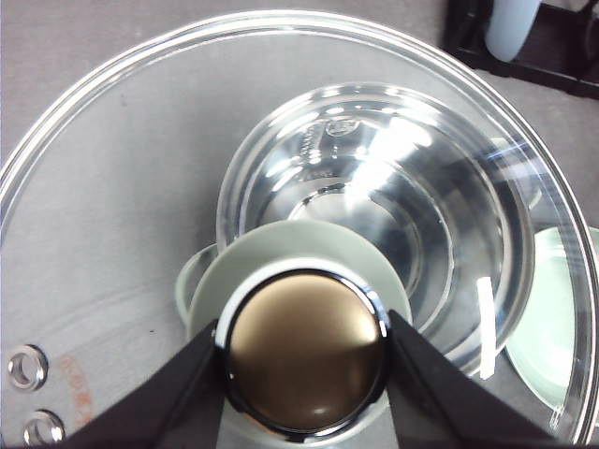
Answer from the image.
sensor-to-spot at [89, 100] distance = 158 mm
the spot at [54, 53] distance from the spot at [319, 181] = 347 mm
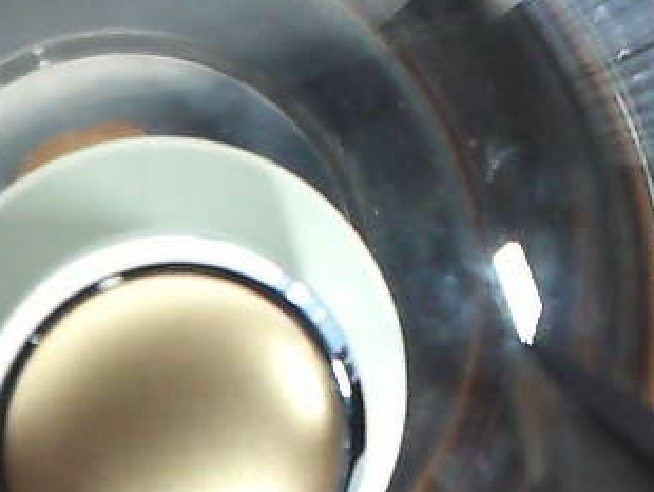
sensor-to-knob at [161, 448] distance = 110 mm
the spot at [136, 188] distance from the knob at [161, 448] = 33 mm
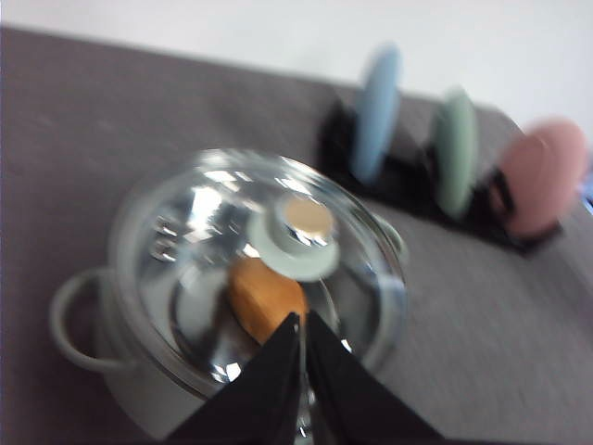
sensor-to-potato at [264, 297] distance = 359 mm
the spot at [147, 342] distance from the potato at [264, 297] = 116 mm
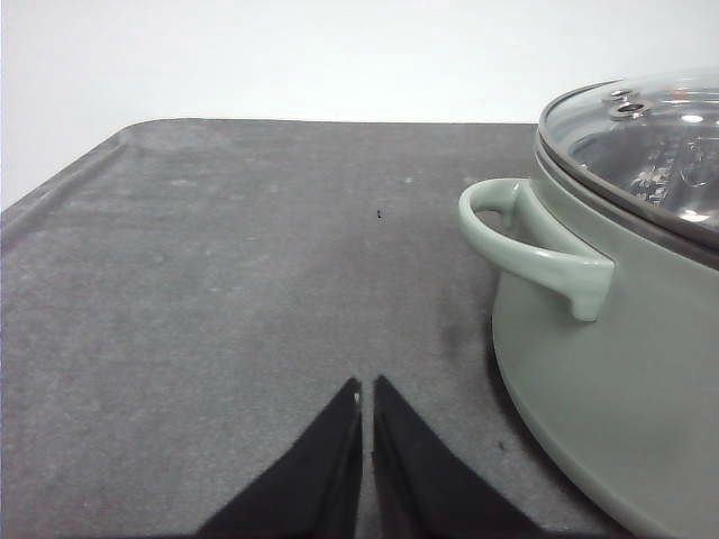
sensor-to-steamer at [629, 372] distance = 172 mm
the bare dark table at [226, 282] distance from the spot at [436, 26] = 464 mm
